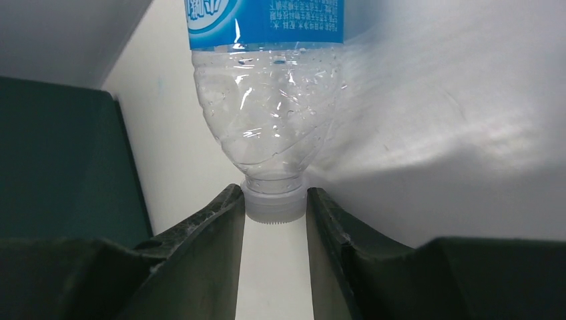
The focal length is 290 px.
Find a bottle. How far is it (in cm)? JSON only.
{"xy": [265, 43], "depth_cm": 9.7}
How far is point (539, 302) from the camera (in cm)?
2.9
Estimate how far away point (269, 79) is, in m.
0.103
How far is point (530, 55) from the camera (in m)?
0.090
